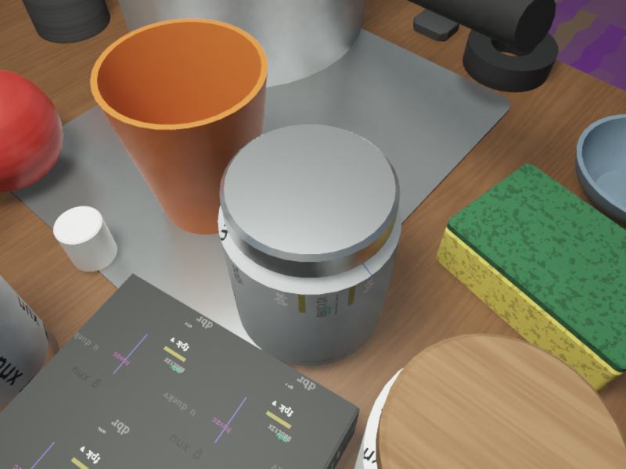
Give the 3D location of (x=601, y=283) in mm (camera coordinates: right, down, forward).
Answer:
(138, 23, 255)

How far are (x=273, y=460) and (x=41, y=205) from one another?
0.22 m

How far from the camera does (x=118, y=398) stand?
0.726ft

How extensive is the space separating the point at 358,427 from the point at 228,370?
0.07 metres

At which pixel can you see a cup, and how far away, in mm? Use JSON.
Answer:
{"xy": [179, 92], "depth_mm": 304}

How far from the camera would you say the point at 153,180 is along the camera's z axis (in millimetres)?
273

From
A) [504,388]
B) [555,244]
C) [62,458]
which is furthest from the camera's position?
[555,244]

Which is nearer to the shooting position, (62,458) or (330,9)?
(62,458)

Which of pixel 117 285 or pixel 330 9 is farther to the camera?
pixel 330 9

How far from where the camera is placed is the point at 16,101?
0.29 m

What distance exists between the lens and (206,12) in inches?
13.40

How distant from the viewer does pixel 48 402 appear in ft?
0.72

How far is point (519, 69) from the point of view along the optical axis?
379 millimetres

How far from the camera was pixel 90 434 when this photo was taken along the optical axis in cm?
21.3

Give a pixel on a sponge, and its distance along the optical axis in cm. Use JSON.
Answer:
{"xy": [546, 270], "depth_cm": 26.0}

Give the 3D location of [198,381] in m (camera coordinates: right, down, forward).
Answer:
(-0.048, 0.062, 0.225)

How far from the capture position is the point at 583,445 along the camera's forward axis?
0.508 ft

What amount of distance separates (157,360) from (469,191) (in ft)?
0.70

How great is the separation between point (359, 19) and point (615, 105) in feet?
0.65
